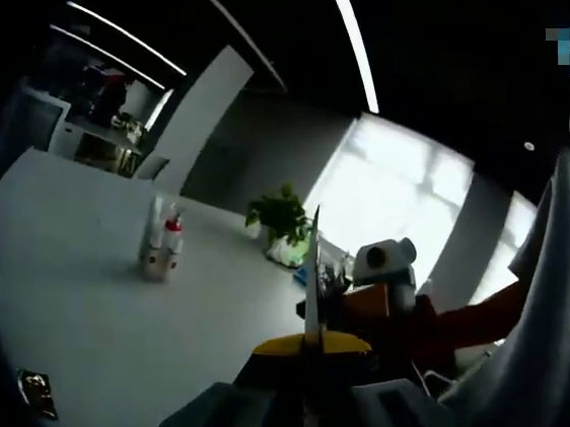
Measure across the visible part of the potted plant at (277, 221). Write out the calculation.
True size ≈ 30.9 cm
Edge pixels: (264, 196), (289, 244)
Size in pixels = √((289 − 264)² + (244 − 196)²) = 54 px
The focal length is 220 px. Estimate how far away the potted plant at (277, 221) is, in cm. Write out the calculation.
Distance from the camera = focal length × true size ÷ size in pixels = 220 × 30.9 ÷ 54 = 125.9 cm
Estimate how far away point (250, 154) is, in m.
3.107
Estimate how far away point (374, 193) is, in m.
2.533
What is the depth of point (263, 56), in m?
2.206
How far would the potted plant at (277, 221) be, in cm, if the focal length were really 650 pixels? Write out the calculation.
Distance from the camera = focal length × true size ÷ size in pixels = 650 × 30.9 ÷ 54 = 371.9 cm
